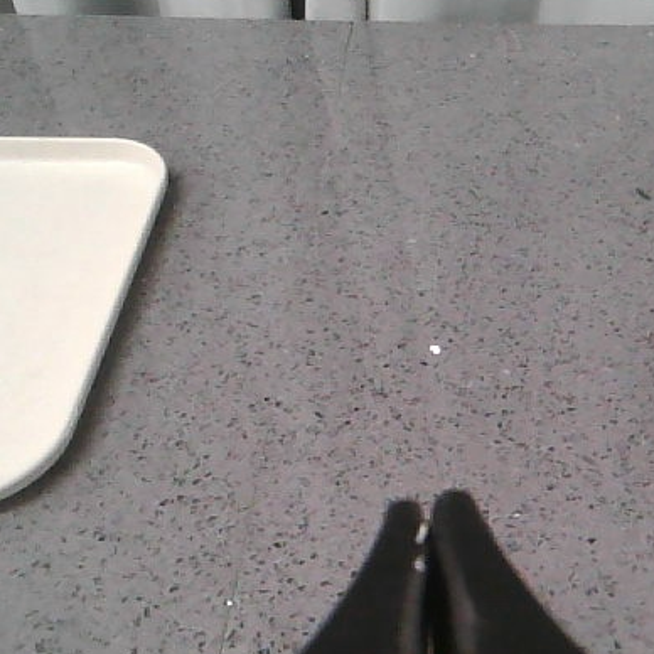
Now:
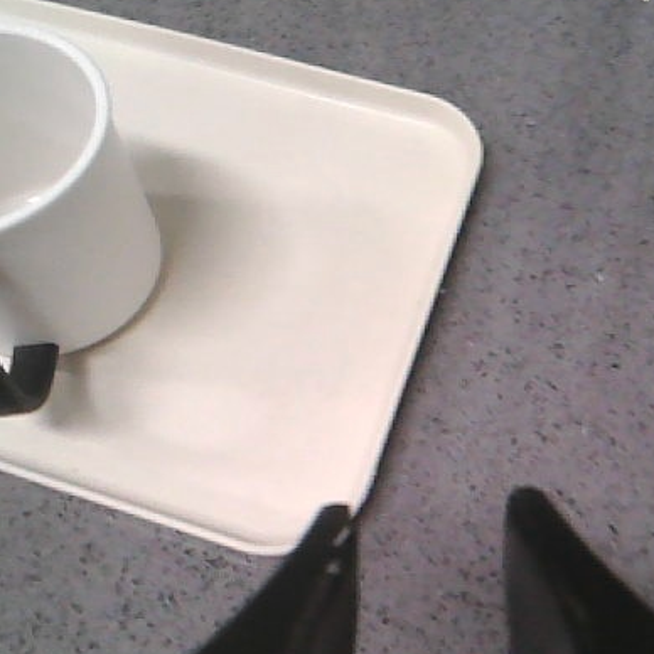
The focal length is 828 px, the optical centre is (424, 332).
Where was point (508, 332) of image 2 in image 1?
[208, 297]
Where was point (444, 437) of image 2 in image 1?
[152, 385]
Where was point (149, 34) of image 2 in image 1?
out of view
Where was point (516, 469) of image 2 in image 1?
[224, 393]
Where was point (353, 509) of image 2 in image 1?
[57, 452]
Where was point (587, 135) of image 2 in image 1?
[267, 151]
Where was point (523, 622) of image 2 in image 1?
on the gripper
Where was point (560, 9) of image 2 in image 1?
[235, 75]
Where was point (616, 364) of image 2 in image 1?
[309, 300]
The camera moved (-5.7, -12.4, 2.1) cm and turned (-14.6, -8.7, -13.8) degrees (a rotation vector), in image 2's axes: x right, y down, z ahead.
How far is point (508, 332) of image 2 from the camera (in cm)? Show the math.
Match in image 1: (208, 297)
Lens distortion: small
Without the rotation = (208, 297) rotated by (14.6, 8.7, 13.8) degrees = (371, 46)
Parallax in y = 46 - 332 = -286 px
Pixels from centre = 46 - 332 = -286 px
Depth = (focal length × move down - pixels from centre × move ahead) / parallax = (828 × (-12.4) - (-286) × 2.1) / (-286) = (-10267.2 - (-600.6)) / (-286) = -9666.6 / (-286) = 33.8 cm
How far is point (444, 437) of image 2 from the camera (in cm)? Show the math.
Match in image 1: (152, 385)
Lens distortion: small
Without the rotation = (152, 385) rotated by (14.6, 8.7, 13.8) degrees = (301, 124)
Parallax in y = 124 - 437 = -313 px
Pixels from centre = 124 - 332 = -208 px
Depth = (focal length × move down - pixels from centre × move ahead) / parallax = (828 × (-12.4) - (-208) × 2.1) / (-313) = (-10267.2 - (-436.8)) / (-313) = -9830.4 / (-313) = 31.4 cm
